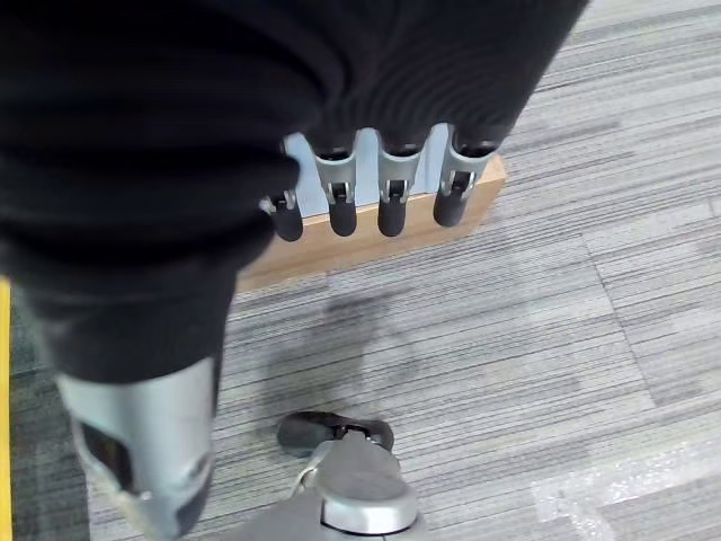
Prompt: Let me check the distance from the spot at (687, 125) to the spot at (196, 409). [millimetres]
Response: Approximately 858 mm

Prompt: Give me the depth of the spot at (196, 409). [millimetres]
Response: Approximately 75 mm

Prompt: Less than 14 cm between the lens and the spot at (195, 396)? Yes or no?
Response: Yes

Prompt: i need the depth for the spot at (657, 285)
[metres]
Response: Approximately 0.555 m

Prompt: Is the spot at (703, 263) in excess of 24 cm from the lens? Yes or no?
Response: Yes

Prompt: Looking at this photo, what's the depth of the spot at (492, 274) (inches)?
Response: Approximately 23.0 in

